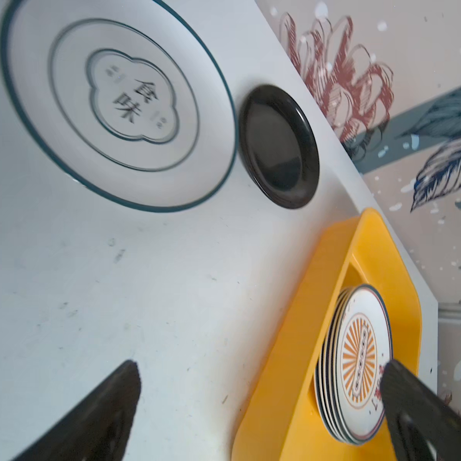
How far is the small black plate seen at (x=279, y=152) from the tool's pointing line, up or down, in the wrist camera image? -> Looks like 1.4 cm up.
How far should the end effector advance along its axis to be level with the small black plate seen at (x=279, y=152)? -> Approx. 28.3 cm.
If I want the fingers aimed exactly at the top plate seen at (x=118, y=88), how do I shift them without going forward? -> About 11.6 cm left and 8.6 cm up.
